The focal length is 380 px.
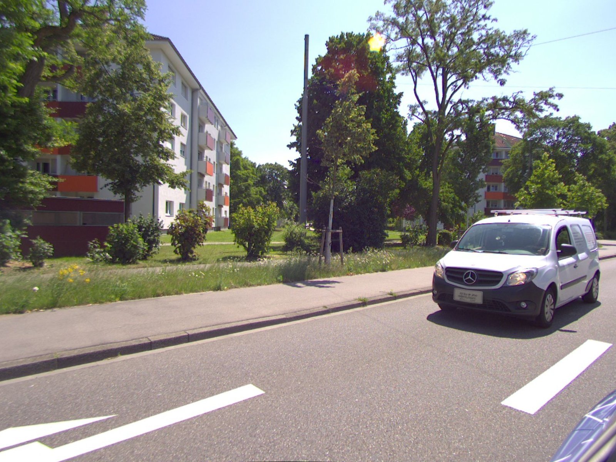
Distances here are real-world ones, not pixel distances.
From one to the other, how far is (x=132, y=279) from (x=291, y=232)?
945 cm

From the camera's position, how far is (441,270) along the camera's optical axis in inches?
268

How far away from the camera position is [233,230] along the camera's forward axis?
45.8 ft

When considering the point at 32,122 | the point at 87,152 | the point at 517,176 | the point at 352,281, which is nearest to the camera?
the point at 352,281

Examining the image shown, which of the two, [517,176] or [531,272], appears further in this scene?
[517,176]

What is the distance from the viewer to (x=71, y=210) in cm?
1416

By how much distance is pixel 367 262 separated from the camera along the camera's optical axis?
39.7ft

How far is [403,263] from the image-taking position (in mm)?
12980

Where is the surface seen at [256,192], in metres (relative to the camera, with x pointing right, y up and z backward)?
(-9.52, 6.80, -70.27)

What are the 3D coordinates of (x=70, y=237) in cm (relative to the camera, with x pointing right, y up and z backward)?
(-907, -23, -1420)

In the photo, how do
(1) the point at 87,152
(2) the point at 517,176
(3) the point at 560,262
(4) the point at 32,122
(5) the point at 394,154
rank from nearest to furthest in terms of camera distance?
(3) the point at 560,262 < (4) the point at 32,122 < (1) the point at 87,152 < (5) the point at 394,154 < (2) the point at 517,176

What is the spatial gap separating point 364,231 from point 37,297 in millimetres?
14165

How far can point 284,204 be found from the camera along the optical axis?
7957 cm

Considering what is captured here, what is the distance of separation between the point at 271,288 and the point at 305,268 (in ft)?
6.39

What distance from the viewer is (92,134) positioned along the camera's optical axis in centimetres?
1800

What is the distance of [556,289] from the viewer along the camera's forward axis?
20.5 feet

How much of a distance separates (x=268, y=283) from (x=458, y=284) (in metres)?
4.33

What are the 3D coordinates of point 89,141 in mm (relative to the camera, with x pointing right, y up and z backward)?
(-10760, 4244, -18284)

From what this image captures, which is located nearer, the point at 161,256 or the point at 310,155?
the point at 161,256

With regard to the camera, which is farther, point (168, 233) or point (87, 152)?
point (87, 152)

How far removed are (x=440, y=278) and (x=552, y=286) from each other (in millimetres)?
1672

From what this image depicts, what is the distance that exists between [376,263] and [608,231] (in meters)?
57.9

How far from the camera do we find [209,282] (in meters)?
8.32
